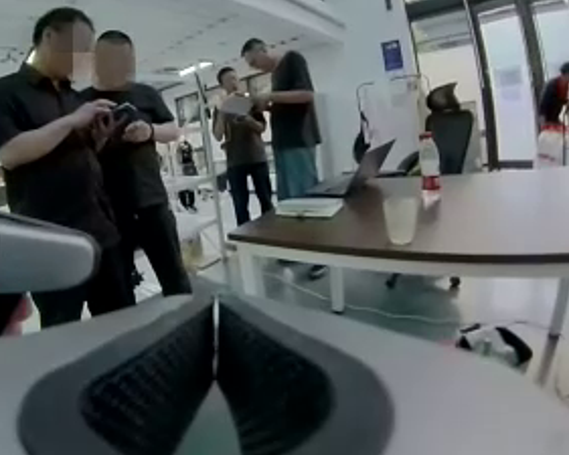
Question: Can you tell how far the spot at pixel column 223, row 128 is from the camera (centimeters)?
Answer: 238.2 centimeters

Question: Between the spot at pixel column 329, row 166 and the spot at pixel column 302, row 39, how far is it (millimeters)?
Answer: 2153 millimeters

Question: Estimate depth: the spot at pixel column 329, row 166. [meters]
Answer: 5.088 meters

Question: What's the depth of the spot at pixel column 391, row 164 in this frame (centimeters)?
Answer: 435.7 centimeters

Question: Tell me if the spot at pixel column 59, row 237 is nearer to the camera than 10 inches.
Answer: yes

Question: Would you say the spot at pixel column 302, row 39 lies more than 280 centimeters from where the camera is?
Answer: yes

